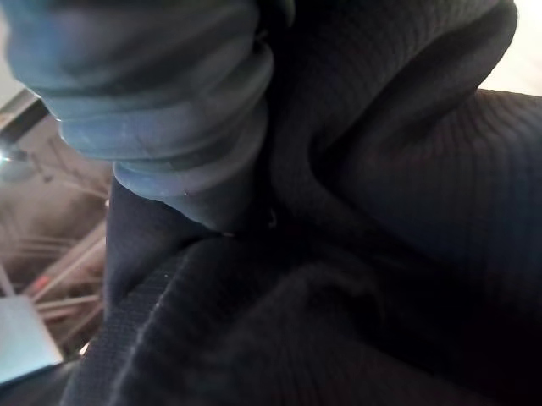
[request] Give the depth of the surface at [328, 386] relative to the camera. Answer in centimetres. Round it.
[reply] Somewhere near 7 centimetres.
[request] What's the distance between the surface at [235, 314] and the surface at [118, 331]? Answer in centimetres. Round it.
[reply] Estimated: 5 centimetres.
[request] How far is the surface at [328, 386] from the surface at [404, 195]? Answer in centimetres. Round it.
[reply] Around 6 centimetres, point to point.
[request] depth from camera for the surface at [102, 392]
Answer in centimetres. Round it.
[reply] Roughly 8 centimetres.
